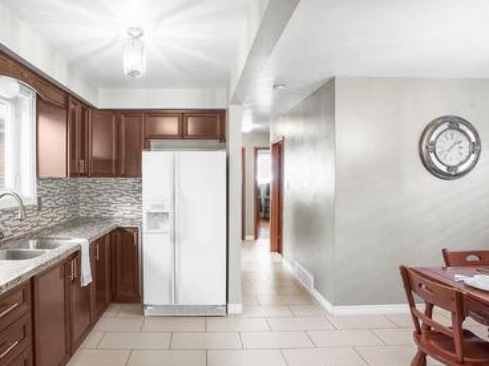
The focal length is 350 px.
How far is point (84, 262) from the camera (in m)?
2.750
